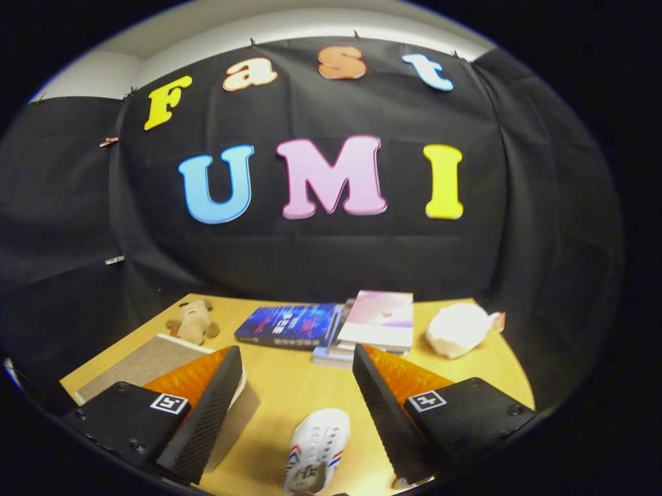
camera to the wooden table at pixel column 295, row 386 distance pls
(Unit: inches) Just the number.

15.4

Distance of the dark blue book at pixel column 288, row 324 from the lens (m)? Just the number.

0.553

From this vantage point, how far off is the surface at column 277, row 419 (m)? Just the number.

0.294

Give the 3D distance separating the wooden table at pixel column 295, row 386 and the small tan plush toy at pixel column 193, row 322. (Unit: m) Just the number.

0.383

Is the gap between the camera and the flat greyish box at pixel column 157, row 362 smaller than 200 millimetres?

no

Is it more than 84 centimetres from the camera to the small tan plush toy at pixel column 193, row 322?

no

